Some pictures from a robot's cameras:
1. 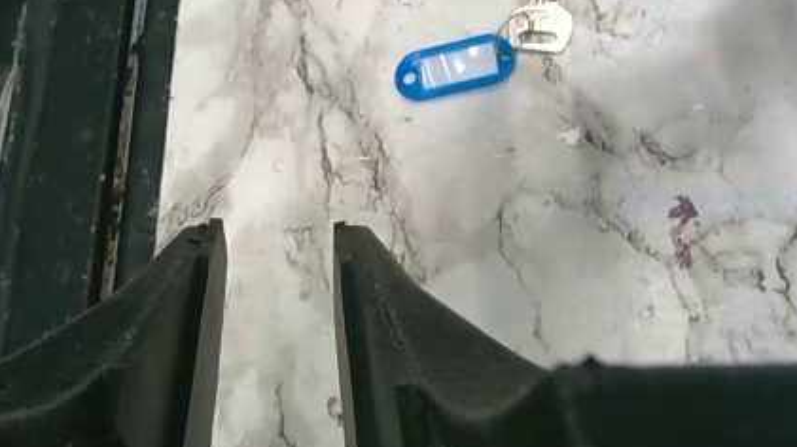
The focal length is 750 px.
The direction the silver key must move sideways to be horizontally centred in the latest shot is left.
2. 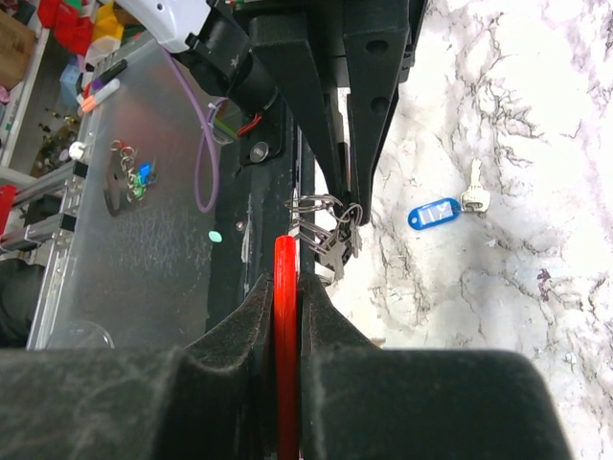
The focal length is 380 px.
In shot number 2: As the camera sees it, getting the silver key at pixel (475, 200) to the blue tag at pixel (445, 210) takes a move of 0.023 m to the left, 0.008 m down and 0.010 m forward.
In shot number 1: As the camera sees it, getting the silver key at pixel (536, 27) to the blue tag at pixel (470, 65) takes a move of 0.026 m to the left, 0.015 m down and 0.003 m forward.
